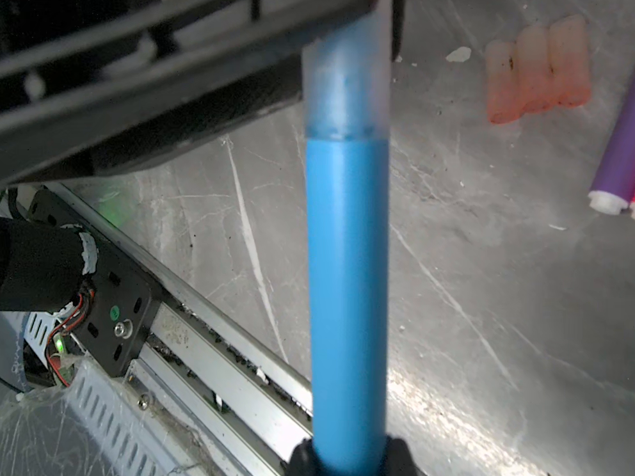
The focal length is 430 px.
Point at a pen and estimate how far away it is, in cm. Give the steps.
Pixel: (347, 280)
Edges: (309, 294), (387, 295)
Size in the image = √((387 − 309)² + (295 − 294)²) = 78 px
Actual size ≈ 1.4 cm
Distance = focal length × actual size / size in the image = 430 × 1.4 / 78 = 7.7 cm
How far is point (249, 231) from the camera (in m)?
0.29
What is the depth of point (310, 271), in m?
0.08
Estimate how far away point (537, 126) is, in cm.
21.1
